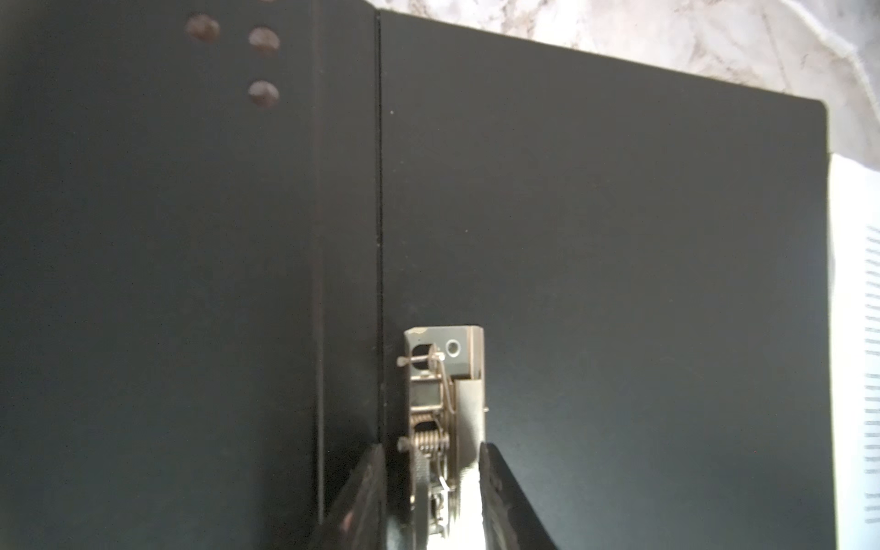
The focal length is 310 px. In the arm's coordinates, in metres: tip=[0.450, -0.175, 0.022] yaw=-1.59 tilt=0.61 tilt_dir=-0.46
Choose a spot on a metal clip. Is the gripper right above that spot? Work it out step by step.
Metal clip: pixel (444, 350)
Spot straight below the gripper: (426, 462)
Gap right in the image: about 0.006 m
Gap up in the image: about 0.032 m
Image right, in the arm's axes = (cos(yaw), sin(yaw)) = (cos(-1.59), sin(-1.59)) = (-0.019, -1.000)
Image up, in the arm's axes = (-sin(yaw), cos(yaw)) = (1.000, -0.019)
Move = gap right * image right + gap up * image up = 0.006 * (-0.019, -1.000) + 0.032 * (1.000, -0.019) = (0.032, -0.007) m
Goal = tip + move = (0.450, -0.175) + (0.032, -0.007) = (0.482, -0.182) m
Distance to move = sqrt(0.032^2 + (-0.007)^2) = 0.033 m
Lined up (within 0.02 m)? 0.033 >= 0.02, so no
